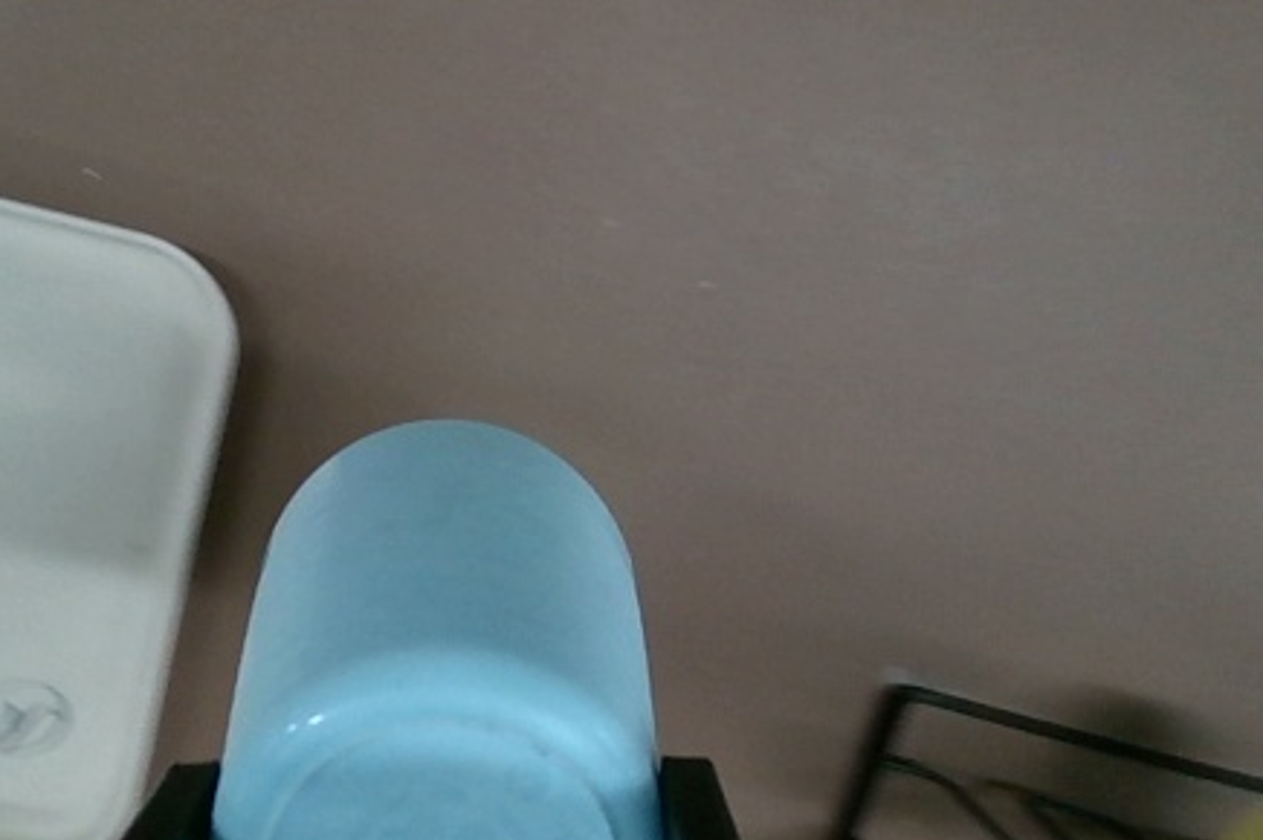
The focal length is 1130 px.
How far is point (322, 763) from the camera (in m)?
0.137
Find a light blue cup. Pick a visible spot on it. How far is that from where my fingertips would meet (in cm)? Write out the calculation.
Where the fingertips would meet: pixel (442, 810), depth ~ 16.4 cm
Light blue cup: pixel (435, 806), depth ~ 13.9 cm
Forward = object depth - fingertip depth = 13.9 - 16.4 = -2.5 cm
Right of the fingertips ~ 0.1 cm
Down from the fingertips ~ -1.0 cm
Total distance = sqrt(forward**2 + right**2 + down**2) = sqrt((-2.5)**2 + 0.1**2 + (-1.0)**2) = 2.7 cm
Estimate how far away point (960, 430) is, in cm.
38.8
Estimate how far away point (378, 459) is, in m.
0.202
